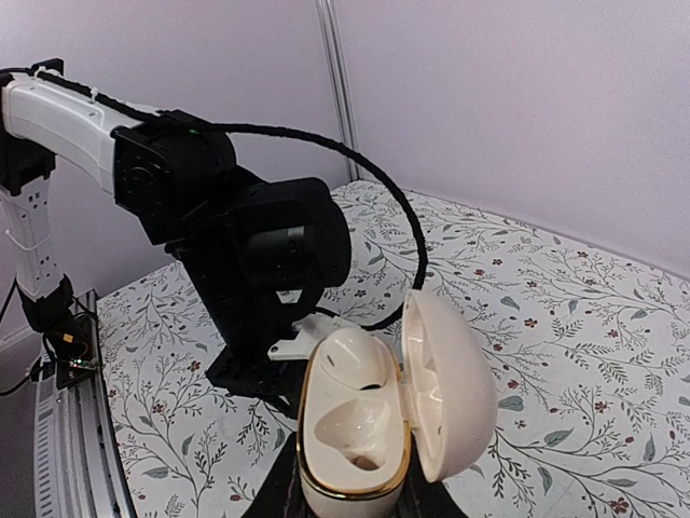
1. Is the lid farther from the right or left edge of the photo?
left
2. If the wrist turned the camera away from the lid, would it be turning left or right?
left
